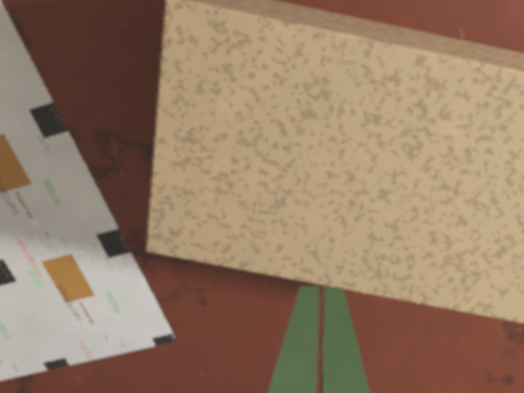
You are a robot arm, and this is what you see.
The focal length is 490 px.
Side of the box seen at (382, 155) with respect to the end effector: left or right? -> right
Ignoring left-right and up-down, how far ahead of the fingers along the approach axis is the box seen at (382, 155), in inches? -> 1.6 in
